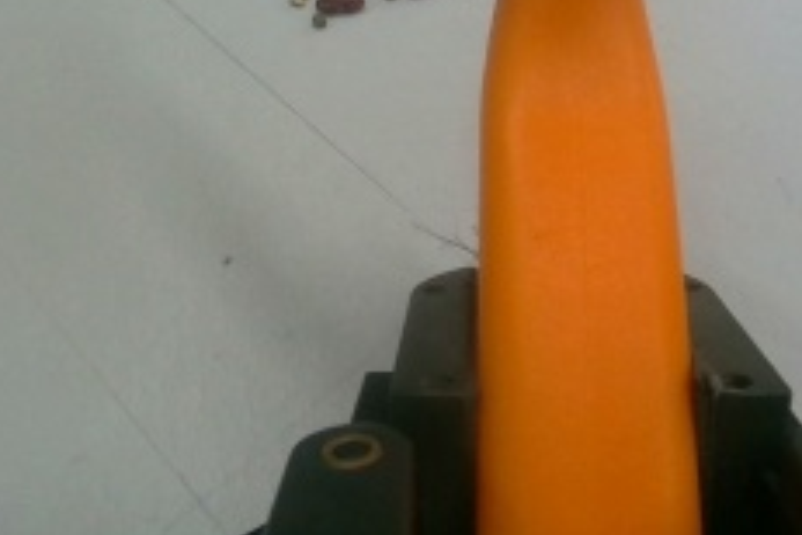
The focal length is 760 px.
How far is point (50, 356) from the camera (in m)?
0.20
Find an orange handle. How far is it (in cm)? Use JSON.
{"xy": [588, 481], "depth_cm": 7.4}
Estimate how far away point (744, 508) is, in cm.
7.7
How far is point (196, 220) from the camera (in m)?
0.22
